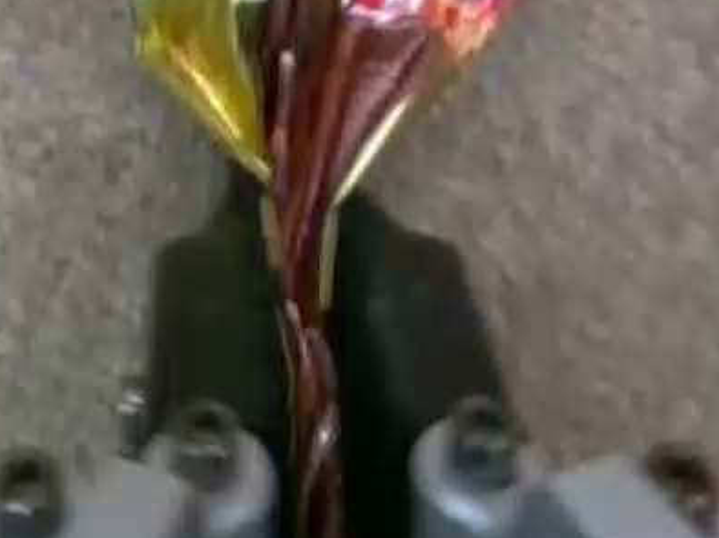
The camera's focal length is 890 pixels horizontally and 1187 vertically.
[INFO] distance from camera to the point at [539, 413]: 5 inches.
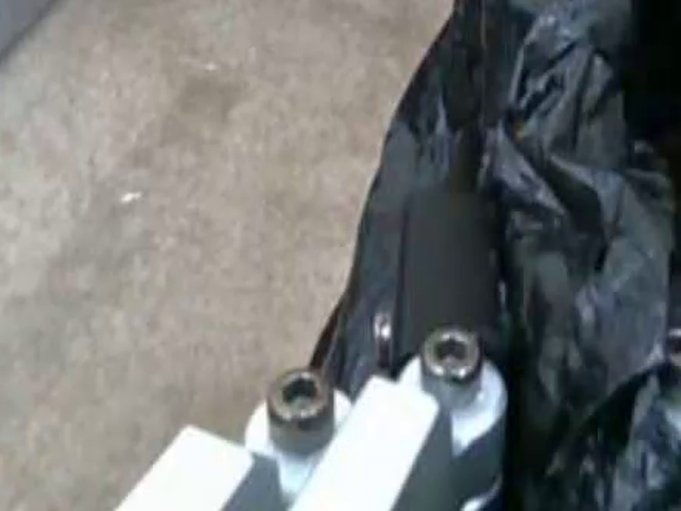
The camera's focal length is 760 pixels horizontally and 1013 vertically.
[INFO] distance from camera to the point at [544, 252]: 4 inches.
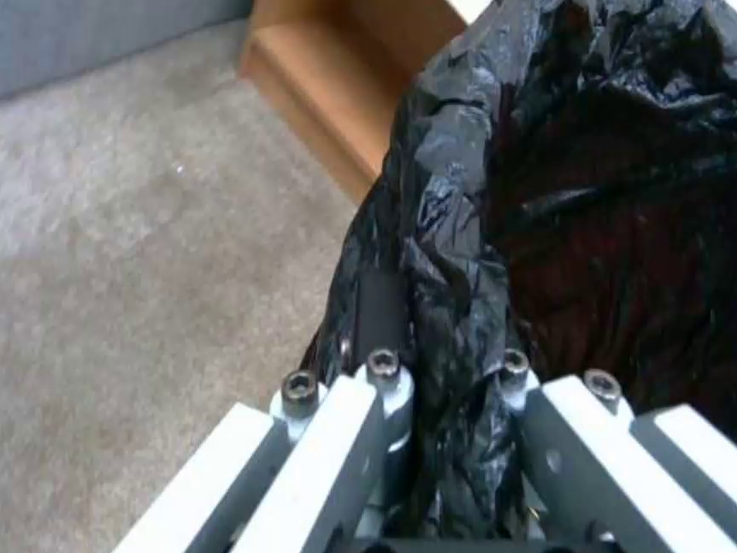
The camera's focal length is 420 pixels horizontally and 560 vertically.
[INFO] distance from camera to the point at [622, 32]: 6 inches.
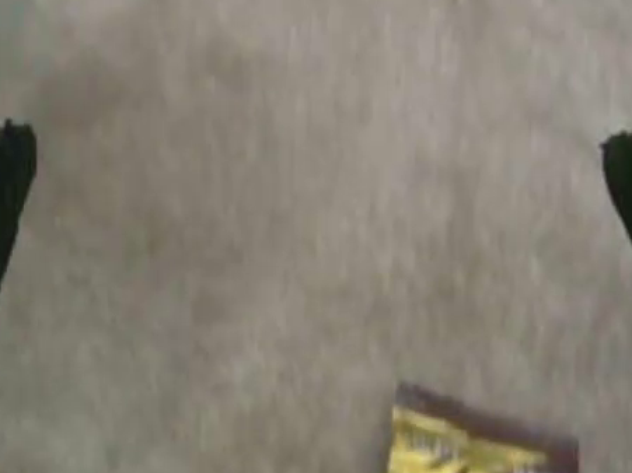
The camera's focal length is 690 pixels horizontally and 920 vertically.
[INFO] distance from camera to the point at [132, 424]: 13 inches.
